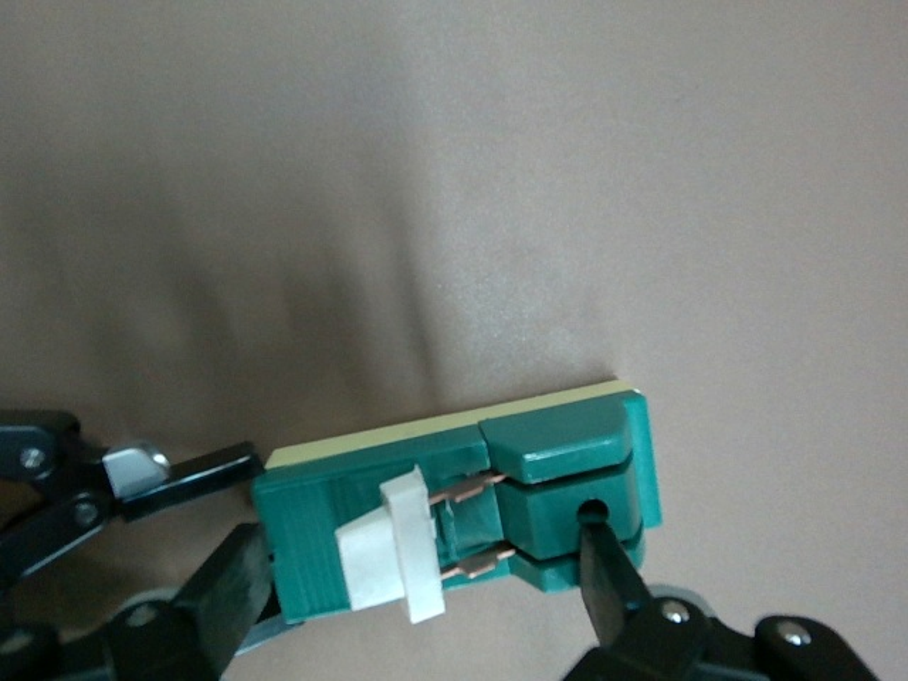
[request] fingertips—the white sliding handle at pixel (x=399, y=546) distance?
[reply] around 2.4 centimeters
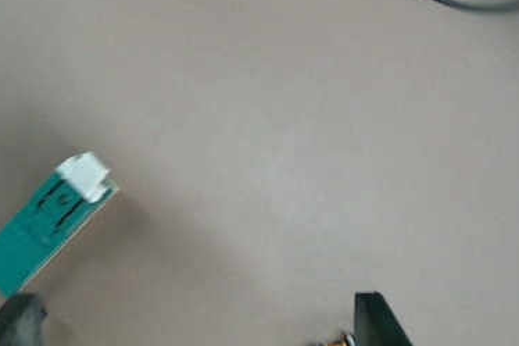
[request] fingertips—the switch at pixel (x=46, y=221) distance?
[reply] around 29.3 centimeters
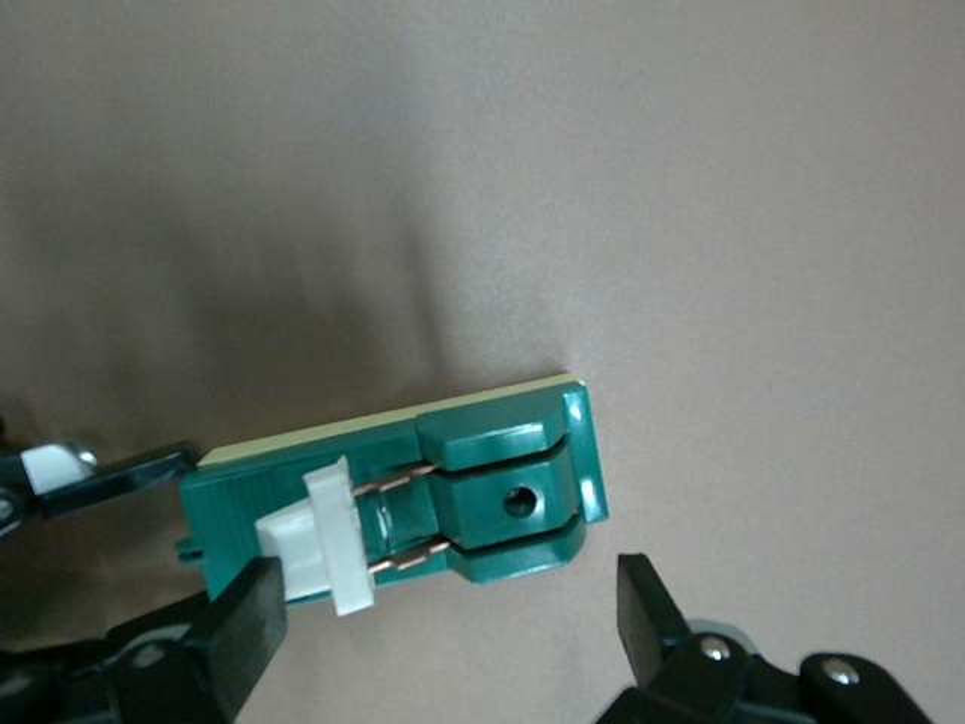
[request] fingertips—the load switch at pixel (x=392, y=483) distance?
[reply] around 3.3 centimeters
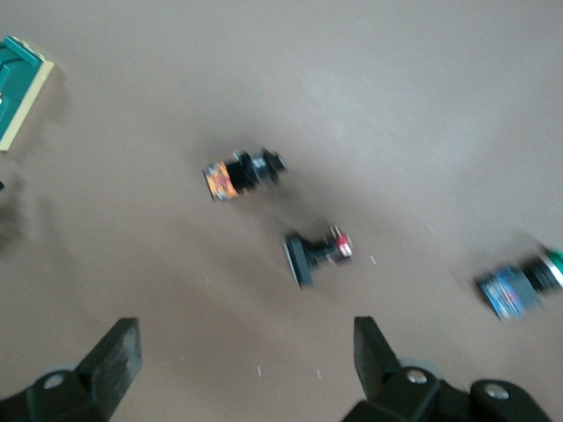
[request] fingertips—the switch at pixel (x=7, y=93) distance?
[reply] around 37.7 centimeters
